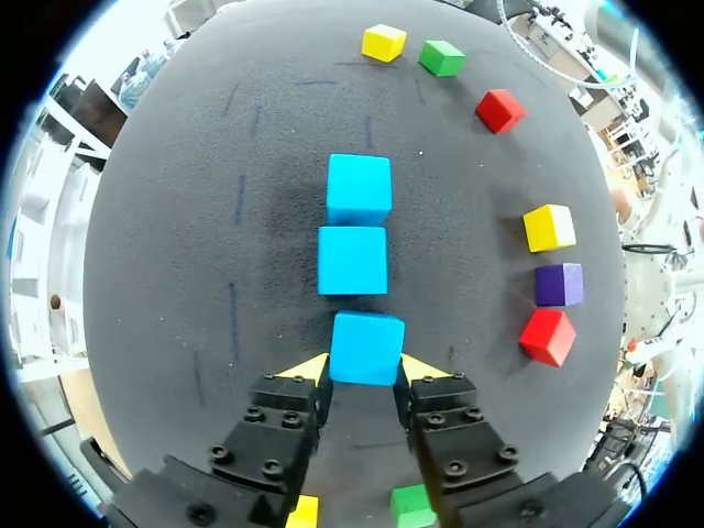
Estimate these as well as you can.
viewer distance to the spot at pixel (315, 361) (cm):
9.6
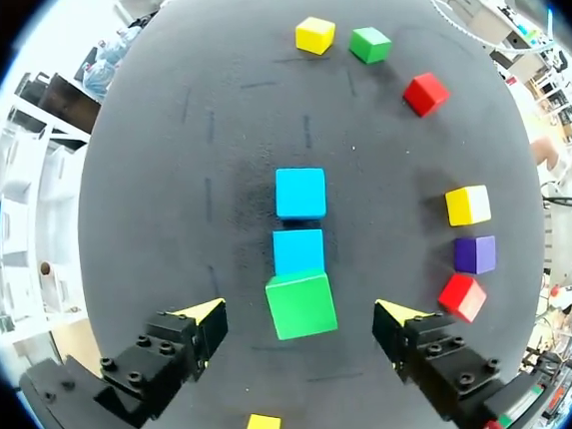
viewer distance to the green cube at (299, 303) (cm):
9.4
